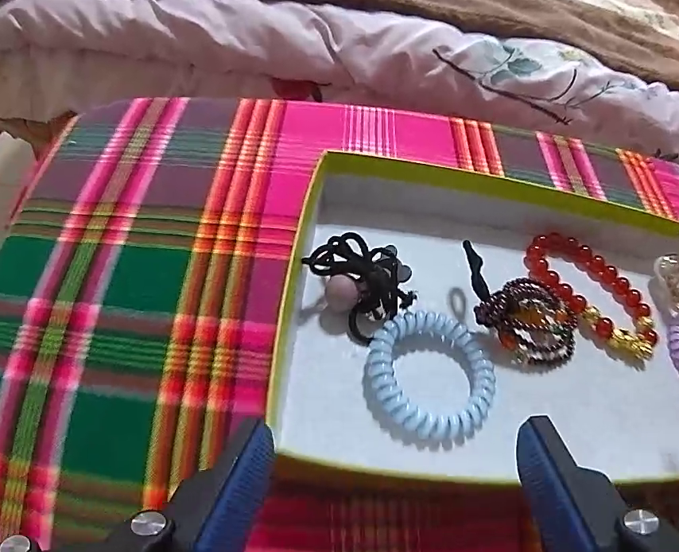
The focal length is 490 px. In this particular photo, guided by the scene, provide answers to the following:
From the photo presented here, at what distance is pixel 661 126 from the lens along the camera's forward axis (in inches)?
21.36

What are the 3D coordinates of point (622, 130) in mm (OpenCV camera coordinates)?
(369, -199, 550)

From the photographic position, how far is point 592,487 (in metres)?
0.081

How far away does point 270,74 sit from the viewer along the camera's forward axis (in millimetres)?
547

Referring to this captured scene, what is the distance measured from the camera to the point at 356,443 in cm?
17.8

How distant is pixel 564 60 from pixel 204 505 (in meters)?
0.653

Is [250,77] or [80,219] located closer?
[80,219]

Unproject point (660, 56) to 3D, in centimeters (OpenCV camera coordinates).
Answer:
(59.2, -43.0, 71.3)

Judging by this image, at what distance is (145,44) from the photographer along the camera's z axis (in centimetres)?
50.3

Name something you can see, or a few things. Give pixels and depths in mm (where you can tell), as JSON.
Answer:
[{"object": "blue coil tie", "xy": [430, 375]}, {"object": "dark beaded bracelet", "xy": [528, 320]}, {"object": "black hair tie", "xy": [361, 274]}, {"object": "tray", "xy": [484, 469]}, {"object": "red bead bracelet", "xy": [595, 298]}, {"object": "plaid cloth", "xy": [87, 314], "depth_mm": 200}]

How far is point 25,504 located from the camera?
0.145 metres

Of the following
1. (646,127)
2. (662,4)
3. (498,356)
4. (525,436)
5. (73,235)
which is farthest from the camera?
(662,4)

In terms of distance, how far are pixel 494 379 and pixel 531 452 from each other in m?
0.095

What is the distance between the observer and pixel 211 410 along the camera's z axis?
18.1 cm

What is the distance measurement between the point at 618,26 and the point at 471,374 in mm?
913

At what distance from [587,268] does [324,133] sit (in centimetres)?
17.6

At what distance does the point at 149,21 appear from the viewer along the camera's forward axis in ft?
1.613

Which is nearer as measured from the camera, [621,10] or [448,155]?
[448,155]
